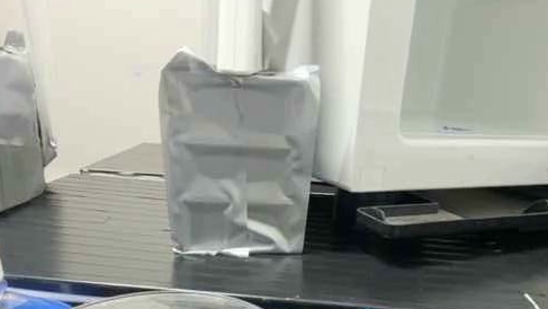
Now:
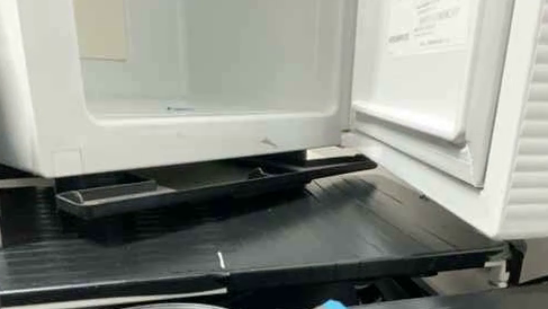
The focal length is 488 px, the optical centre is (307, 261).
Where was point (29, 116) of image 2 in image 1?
[350, 132]
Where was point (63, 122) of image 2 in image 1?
[377, 139]
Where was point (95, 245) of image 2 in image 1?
[385, 263]
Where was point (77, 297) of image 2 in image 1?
out of view
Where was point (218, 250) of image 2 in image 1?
[525, 293]
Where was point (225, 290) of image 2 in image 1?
out of view
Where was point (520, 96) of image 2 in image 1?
out of view
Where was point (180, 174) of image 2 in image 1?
[453, 197]
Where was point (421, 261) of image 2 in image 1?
out of view
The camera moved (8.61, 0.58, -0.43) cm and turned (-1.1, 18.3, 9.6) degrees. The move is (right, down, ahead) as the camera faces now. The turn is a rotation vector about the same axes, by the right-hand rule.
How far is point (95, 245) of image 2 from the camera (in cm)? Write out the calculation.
Same point in image 1: (385, 263)
Lens distortion: small
Corrected for the turn = (385, 263) rotated by (1.1, -18.3, -9.6) degrees = (227, 254)
Parallax in x = 227 − 95 = 132 px
Pixels from centre = 227 − 307 = -80 px
Depth = (focal length × move right − pixels from centre × move ahead) ÷ parallax = (488 × 8.61 − (-80) × (-0.43)) ÷ 132 = (4201.68 − 34.4) ÷ 132 = 4167.28 ÷ 132 = 31.6 cm
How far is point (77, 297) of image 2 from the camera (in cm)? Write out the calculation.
Same point in image 1: out of view, so can't triangulate
Estimated depth ≈ 26.4 cm
